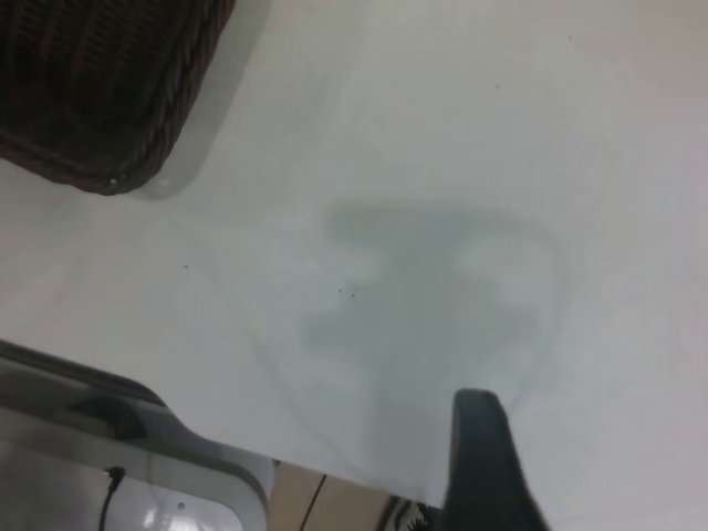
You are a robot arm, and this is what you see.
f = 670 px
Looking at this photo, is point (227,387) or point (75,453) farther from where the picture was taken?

point (75,453)

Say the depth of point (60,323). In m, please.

0.458 m

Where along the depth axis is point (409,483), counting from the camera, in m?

0.482 m

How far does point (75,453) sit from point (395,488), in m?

0.466 m

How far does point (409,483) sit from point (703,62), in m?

0.363 m

